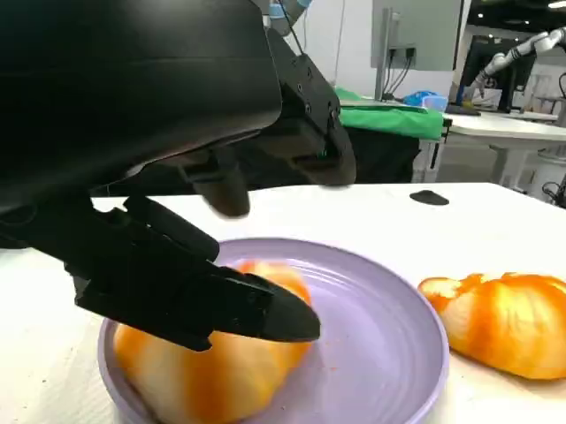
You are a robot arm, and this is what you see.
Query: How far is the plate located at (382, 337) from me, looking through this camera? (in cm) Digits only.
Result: 22.6
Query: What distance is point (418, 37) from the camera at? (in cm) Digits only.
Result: 125.2
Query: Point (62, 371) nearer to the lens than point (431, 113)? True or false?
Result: true
